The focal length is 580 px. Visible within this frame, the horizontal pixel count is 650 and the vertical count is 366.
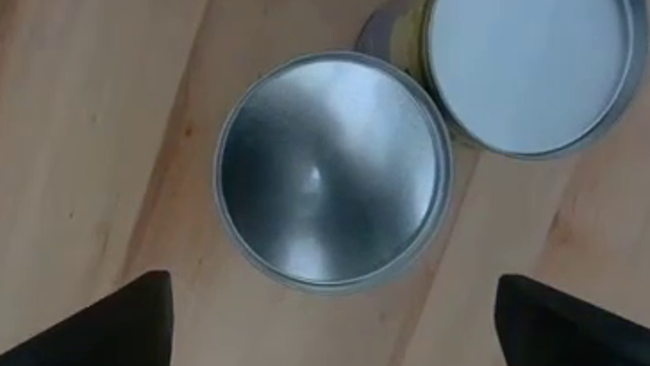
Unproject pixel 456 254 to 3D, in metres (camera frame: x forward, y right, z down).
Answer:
(0.275, 0.061, 0.034)

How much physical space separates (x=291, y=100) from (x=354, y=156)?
0.024m

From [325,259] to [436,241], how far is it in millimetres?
116

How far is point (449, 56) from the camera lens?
16.7cm

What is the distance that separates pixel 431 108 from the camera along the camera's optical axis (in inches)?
6.62

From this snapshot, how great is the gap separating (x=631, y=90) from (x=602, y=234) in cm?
13.0

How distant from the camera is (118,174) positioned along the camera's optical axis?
24.4 centimetres

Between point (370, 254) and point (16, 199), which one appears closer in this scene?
point (370, 254)

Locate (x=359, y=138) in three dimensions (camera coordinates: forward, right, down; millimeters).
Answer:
(166, 10, -13)

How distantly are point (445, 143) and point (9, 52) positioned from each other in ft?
0.594

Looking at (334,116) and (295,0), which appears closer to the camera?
(334,116)

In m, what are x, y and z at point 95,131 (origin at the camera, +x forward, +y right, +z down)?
(0.241, -0.098, -0.022)

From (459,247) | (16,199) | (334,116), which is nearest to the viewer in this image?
(334,116)

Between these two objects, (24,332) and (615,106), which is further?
(24,332)

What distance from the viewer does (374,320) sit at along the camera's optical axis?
0.271 meters

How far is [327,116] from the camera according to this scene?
16.4cm

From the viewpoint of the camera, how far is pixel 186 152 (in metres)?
0.249

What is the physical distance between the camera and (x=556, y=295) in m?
0.097

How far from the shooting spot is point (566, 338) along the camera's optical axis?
8.6 centimetres

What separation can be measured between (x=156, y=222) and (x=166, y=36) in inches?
3.13

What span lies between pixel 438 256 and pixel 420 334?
0.039m

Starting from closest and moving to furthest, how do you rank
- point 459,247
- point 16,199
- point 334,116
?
point 334,116, point 16,199, point 459,247

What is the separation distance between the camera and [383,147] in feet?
0.551
